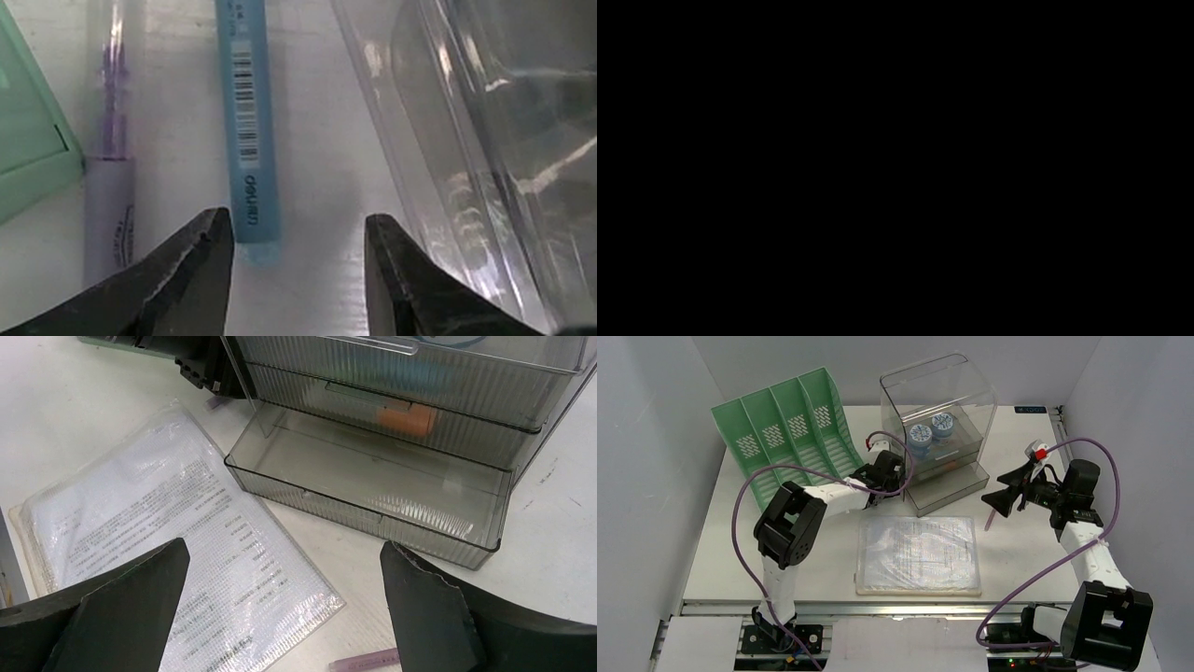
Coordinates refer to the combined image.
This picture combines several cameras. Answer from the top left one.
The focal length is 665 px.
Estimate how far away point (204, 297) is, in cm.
11.6
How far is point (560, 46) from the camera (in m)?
0.175
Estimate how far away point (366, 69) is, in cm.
16.4
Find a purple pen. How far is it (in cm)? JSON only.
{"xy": [110, 137], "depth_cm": 14.8}
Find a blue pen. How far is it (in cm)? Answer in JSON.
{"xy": [245, 27], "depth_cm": 15.2}
